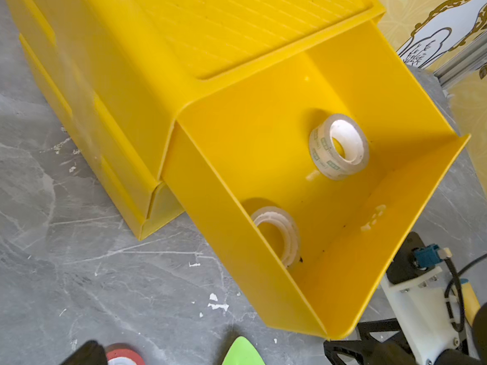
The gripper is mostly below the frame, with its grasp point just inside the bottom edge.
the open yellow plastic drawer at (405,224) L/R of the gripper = right
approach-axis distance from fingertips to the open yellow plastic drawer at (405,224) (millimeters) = 65
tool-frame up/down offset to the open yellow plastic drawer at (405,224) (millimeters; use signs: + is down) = -9
